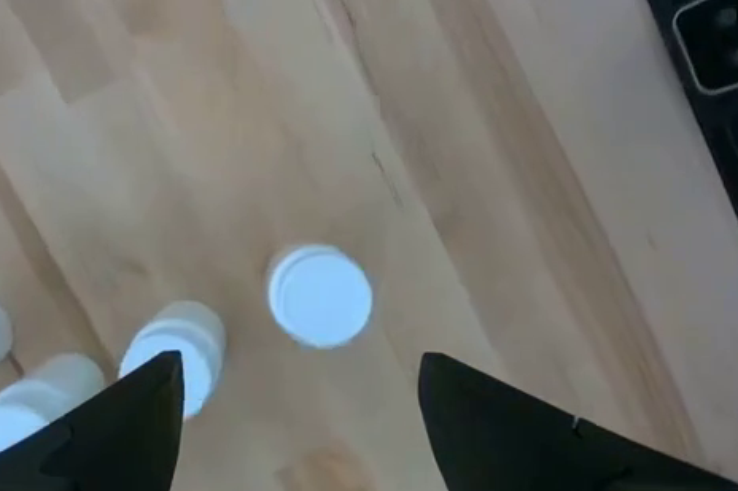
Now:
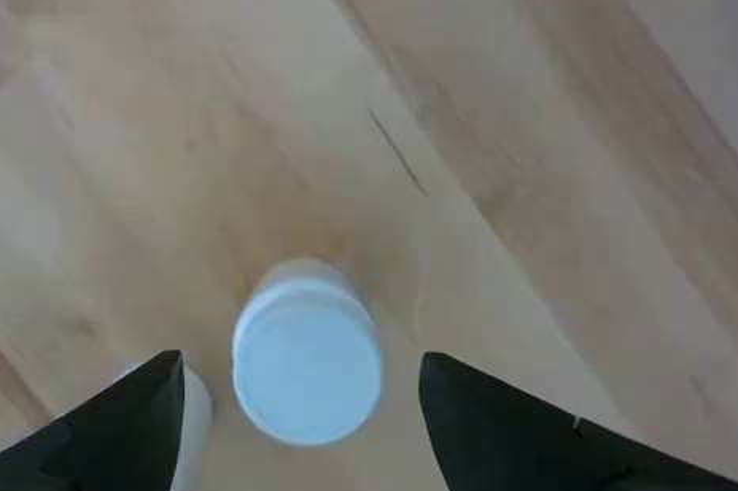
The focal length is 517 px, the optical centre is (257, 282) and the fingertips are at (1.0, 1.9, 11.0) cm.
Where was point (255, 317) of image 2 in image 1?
[285, 269]
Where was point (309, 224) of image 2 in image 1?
[317, 217]
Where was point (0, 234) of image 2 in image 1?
[84, 188]
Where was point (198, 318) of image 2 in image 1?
[225, 273]
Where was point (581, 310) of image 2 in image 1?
[493, 307]
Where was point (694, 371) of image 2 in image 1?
[560, 360]
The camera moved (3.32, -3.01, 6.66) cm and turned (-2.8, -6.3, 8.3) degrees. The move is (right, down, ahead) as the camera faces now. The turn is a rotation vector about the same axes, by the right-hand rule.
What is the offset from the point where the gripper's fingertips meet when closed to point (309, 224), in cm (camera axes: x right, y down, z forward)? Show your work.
Match in image 1: (317, 217)
Lens distortion: small
With the camera's turn undone = (317, 217) rotated by (2.8, 6.3, -8.3) degrees = (364, 177)
Disparity in x = 364 - 309 = 55 px
Pixels from centre = 364 - 257 = 107 px
Depth = (focal length * move right - pixels from centre * move ahead) / disparity = (517 * 3.32 - 107 * 6.66) / 55 = (1716.44 - 712.62) / 55 = 1003.82 / 55 = 18.3 cm
Right of the camera = (x - centre x) * depth / focal length = (309 - 257) * 18.3 / 517 = 1.8 cm
Down from the camera = (y - centre y) * depth / focal length = (224 - 282) * 18.3 / 517 = -2.1 cm
Offset = (right, down, depth) - fingertips = (1.8, -2.1, 18.3) - (1.0, 1.9, 11.0) = (0.8, -4.0, 7.3) cm
Between the fingers? no
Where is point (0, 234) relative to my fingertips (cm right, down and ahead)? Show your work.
Match in image 1: (84, 188)
Lens distortion: small
With the camera's turn undone = (84, 188) rotated by (2.8, 6.3, -8.3) degrees = (131, 187)
Disparity in x = 131 - 0 = 131 px
Pixels from centre = 131 - 257 = -126 px
Depth = (focal length * move right - pixels from centre * move ahead) / disparity = (517 * 3.32 - (-126) * 6.66) / 131 = (1716.44 - (-839.16)) / 131 = 2555.6 / 131 = 19.5 cm
Right of the camera = (x - centre x) * depth / focal length = (0 - 257) * 19.5 / 517 = -9.7 cm
Down from the camera = (y - centre y) * depth / focal length = (234 - 282) * 19.5 / 517 = -1.8 cm
Offset = (right, down, depth) - fingertips = (-9.7, -1.8, 19.5) - (1.0, 1.9, 11.0) = (-10.7, -3.7, 8.5) cm
Between the fingers? no
